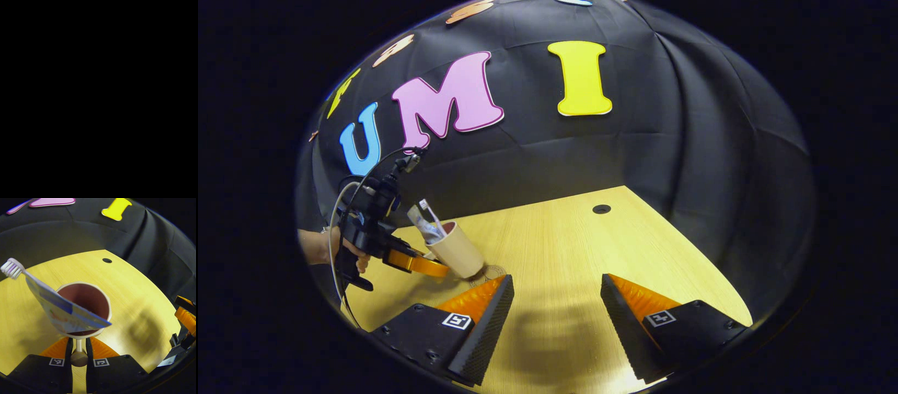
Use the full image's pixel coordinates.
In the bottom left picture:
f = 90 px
How far apart are the spot at pixel (x=41, y=334) and the spot at pixel (x=107, y=253) in real space, point to point?
(A) 56 centimetres
(B) 38 centimetres
(A)
At what distance from the camera does the spot at pixel (x=17, y=283) appear?
(A) 22 centimetres
(B) 48 centimetres
(A)
Find the depth of the spot at pixel (x=104, y=335).
(A) 22 centimetres
(B) 102 centimetres
(C) 10 centimetres
(D) 47 centimetres
(A)
